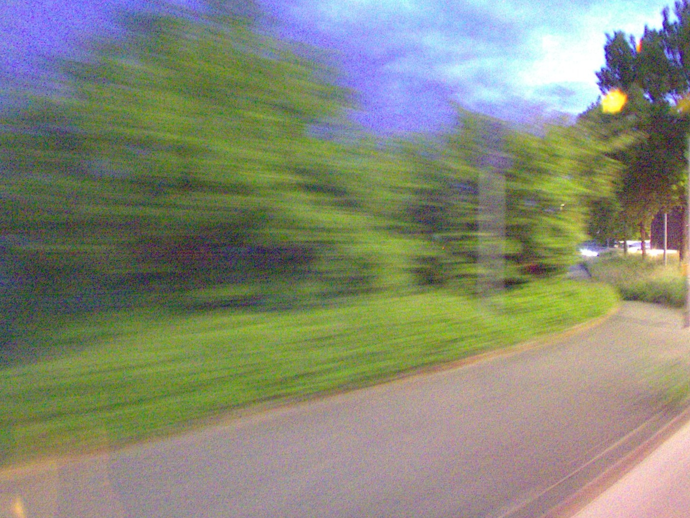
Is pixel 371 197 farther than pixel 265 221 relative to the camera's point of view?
Yes

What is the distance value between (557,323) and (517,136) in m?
2.89

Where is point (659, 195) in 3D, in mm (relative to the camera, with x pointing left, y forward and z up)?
(-14640, 22498, 2827)

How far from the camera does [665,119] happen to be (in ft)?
57.1

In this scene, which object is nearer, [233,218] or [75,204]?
[75,204]

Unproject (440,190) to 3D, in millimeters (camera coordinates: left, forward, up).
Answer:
(-1487, 7623, 1028)

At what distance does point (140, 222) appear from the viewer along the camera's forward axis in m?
5.40

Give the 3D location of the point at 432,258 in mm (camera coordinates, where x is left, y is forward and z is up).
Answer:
(-1412, 7954, 13)

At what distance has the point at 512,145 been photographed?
24.6 ft

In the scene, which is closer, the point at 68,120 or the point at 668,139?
the point at 68,120

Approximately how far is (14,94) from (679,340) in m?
8.92

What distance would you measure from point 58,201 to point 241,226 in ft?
4.97

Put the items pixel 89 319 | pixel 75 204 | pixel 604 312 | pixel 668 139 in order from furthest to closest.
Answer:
pixel 668 139 > pixel 604 312 > pixel 89 319 > pixel 75 204

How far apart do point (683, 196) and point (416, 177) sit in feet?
52.3

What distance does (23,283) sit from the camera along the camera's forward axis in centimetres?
660

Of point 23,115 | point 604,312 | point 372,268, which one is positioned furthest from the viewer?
point 604,312

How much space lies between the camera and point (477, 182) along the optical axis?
7.55 m

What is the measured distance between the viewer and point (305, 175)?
547 centimetres

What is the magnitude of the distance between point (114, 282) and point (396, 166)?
375 cm

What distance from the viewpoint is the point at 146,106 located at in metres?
4.44

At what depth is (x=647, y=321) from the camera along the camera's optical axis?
9113 millimetres

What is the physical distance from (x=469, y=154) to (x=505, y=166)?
896 mm

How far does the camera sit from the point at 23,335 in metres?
4.90
